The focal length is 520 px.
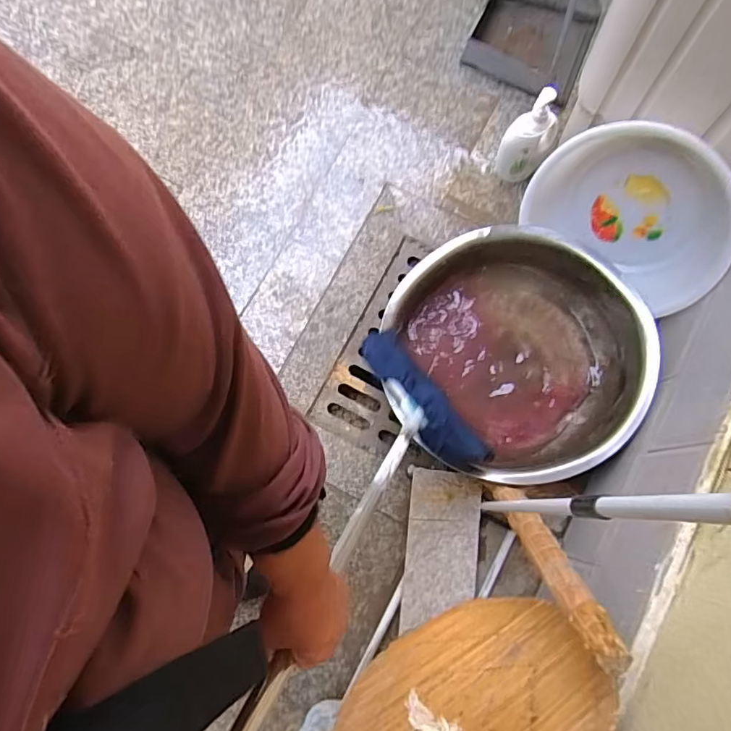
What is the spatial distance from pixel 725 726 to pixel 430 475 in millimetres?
640

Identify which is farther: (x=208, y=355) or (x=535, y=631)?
(x=535, y=631)

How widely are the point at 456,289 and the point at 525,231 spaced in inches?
7.56

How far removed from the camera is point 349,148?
4.444ft

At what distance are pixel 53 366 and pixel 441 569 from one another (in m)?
1.04

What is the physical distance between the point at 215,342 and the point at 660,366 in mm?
1083

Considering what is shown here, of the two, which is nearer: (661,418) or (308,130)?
(661,418)

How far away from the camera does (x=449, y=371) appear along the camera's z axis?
1211 mm

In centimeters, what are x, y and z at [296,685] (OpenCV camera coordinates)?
(-14.7, 67.7, 108.2)

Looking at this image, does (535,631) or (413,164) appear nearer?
(535,631)

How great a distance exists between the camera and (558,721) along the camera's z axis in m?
0.71

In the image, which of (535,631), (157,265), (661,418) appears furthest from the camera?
(661,418)

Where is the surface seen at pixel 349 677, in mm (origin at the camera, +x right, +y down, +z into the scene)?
(-34, 649, 1067)

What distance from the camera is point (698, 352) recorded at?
1015 millimetres

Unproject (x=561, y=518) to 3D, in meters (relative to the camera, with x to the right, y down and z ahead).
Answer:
(0.424, 0.333, 1.136)

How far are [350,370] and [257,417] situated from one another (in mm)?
941

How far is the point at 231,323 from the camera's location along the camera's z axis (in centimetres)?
25.4

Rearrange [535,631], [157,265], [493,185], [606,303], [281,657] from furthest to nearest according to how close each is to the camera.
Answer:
[493,185] → [606,303] → [535,631] → [281,657] → [157,265]

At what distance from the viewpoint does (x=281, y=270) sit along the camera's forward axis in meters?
1.25

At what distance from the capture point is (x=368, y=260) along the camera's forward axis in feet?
4.25

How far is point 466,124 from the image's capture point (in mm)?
1378

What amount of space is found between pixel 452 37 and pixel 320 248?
0.70 m

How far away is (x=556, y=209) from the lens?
50.66 inches
